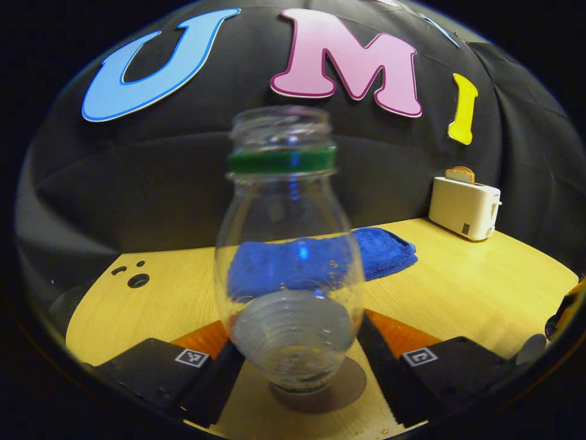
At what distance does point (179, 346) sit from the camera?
0.227 feet

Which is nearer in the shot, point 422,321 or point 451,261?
point 422,321

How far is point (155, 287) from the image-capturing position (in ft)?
0.658

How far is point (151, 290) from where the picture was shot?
0.633ft

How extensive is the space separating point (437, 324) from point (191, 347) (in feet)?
0.686

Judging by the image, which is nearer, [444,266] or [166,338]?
[166,338]

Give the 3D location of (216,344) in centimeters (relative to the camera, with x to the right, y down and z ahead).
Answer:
(-4.4, 8.0, 8.3)

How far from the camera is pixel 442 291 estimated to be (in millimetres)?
172

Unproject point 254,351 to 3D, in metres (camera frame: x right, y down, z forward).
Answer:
(-0.022, 0.080, 0.082)

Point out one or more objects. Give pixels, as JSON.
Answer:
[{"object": "towel", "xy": [386, 254]}, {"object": "bottle", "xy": [288, 256]}, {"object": "coaster", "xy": [331, 388]}, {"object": "toaster", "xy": [464, 206]}]

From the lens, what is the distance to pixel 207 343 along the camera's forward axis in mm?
83

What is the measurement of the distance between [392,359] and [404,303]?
0.132 meters

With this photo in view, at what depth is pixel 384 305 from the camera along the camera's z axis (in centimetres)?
17.0

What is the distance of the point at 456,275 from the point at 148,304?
410 mm

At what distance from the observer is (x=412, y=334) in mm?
80

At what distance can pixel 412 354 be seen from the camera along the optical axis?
59mm

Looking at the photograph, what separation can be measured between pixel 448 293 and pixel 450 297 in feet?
0.034

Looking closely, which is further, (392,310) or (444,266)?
(444,266)
